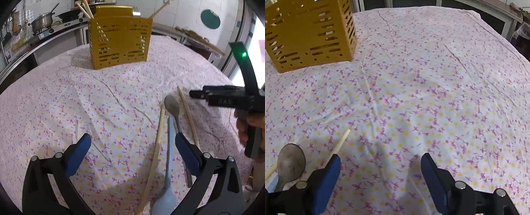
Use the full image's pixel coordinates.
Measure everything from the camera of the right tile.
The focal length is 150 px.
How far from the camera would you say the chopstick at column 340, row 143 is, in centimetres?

~13.9 cm

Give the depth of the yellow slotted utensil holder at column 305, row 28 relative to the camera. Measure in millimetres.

~162 mm

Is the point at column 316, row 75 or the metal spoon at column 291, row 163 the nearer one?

The metal spoon at column 291, row 163

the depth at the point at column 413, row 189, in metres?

~0.115 m

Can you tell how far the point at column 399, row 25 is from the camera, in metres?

~0.283 m

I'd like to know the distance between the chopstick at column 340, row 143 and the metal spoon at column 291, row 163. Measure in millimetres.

~58 mm

